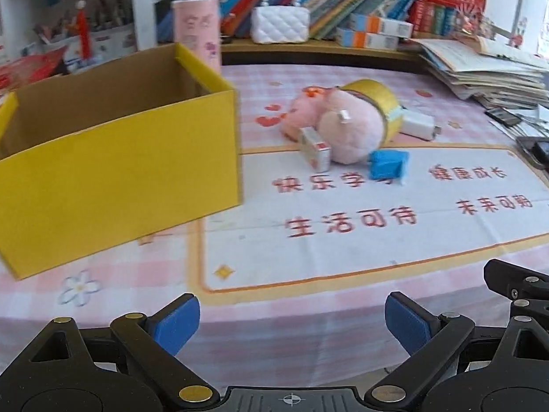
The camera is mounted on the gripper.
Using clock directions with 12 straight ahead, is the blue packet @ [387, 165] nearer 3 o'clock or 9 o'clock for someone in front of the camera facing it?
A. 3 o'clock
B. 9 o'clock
B
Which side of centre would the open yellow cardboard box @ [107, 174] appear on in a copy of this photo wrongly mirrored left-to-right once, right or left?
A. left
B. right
B
